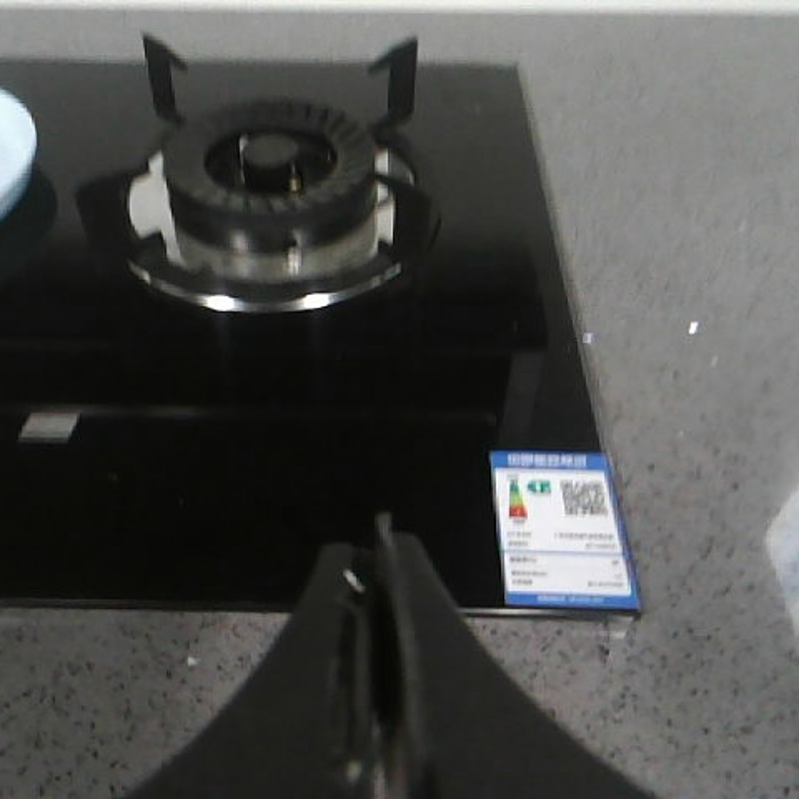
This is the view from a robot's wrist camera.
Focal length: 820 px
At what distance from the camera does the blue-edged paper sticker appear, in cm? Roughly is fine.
It's 30 centimeters away.
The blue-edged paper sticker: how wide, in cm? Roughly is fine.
The blue-edged paper sticker: about 5 centimeters.
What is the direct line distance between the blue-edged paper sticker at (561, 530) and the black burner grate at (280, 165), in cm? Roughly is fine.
approx 23 centimeters
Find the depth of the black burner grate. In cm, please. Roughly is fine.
Maybe 41 centimeters.
